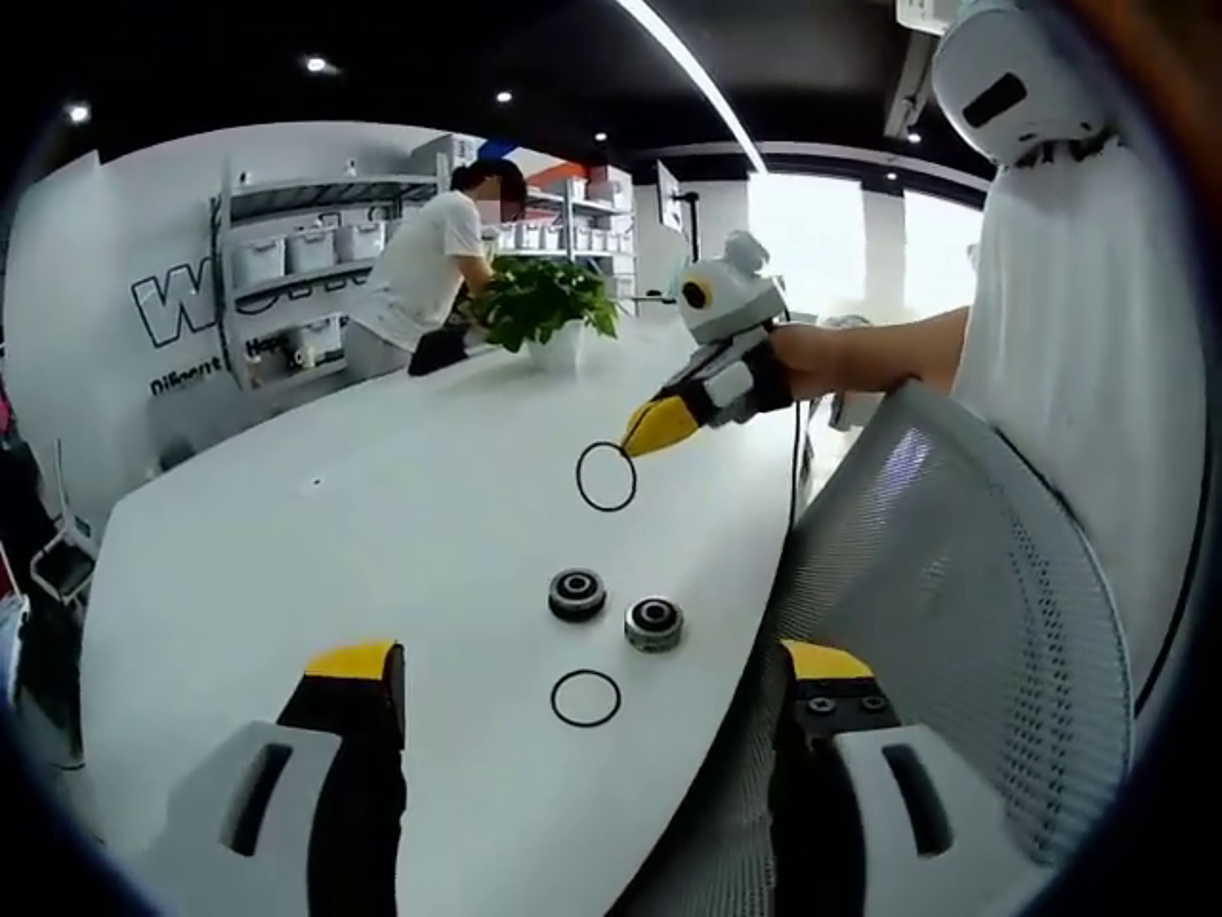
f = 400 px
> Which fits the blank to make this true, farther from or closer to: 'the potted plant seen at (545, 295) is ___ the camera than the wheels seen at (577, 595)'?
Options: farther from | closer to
farther from
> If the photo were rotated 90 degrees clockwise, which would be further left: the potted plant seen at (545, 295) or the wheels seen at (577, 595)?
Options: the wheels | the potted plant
the wheels
